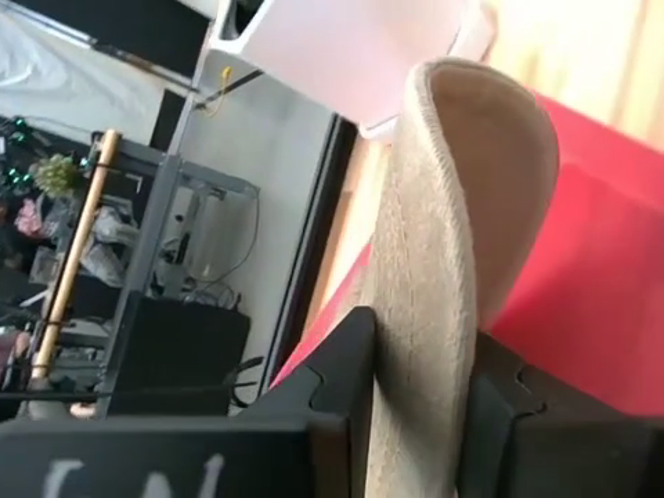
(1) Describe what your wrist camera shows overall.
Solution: Your dark gripper is holding a piece of tan fabric above a wooden surface with something flat and red on it, and a white object sits nearby. In the background on the left there is a cluttered room with a metal frame, cables and various equipment.
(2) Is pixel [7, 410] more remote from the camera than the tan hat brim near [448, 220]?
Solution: Yes.
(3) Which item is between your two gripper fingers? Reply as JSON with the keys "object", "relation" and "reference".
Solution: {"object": "tan fabric item", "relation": "between", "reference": "gripper fingers"}
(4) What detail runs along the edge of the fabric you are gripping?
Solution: A line of stitching
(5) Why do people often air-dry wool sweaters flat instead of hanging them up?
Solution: Wet wool is heavy and can stretch out of shape when it hangs.
